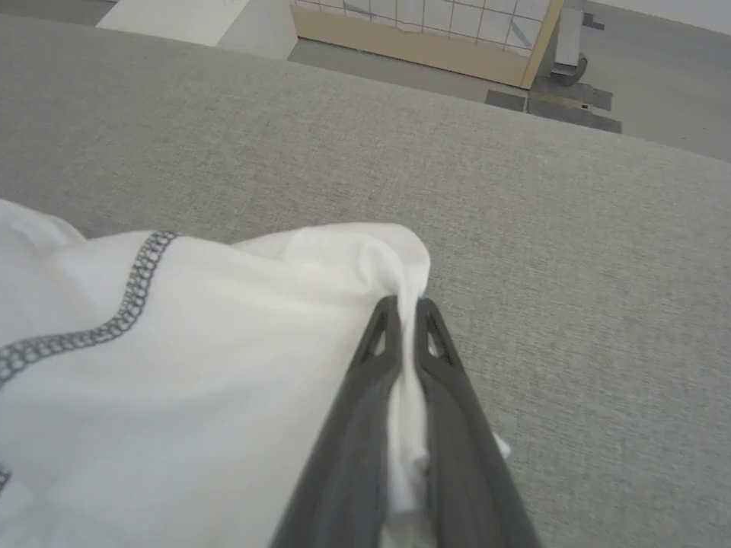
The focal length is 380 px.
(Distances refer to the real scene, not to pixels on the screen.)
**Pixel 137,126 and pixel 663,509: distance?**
30.5cm

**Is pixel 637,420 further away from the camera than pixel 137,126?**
Nope

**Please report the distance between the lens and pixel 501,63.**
66.3cm

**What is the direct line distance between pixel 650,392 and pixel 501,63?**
68.7cm

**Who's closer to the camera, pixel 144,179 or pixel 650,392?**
Pixel 650,392

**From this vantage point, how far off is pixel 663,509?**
13.0cm

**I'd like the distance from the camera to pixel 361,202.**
18.7cm

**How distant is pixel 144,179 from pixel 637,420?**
25.4cm

